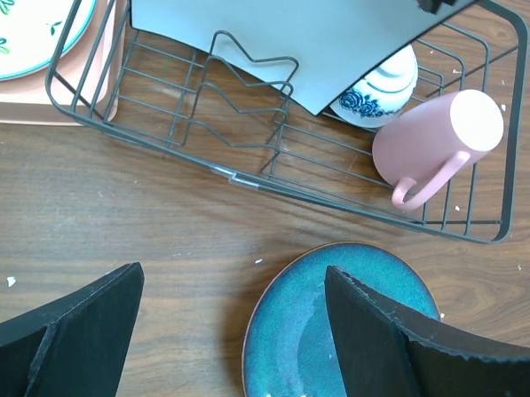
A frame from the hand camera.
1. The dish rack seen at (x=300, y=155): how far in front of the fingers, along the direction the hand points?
~9.3 in
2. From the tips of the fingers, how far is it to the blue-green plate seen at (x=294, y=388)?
~8.9 in
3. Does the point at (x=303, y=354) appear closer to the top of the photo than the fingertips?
no
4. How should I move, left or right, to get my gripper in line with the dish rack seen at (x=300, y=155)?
right
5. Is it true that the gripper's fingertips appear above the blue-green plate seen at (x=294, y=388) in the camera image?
yes
